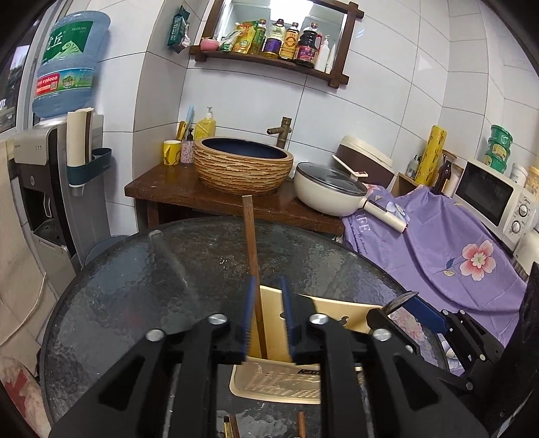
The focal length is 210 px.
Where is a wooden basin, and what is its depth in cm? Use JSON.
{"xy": [234, 166], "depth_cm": 60.7}
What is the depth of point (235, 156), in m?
0.596
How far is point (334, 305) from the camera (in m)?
0.181
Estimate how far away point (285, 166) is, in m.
0.685
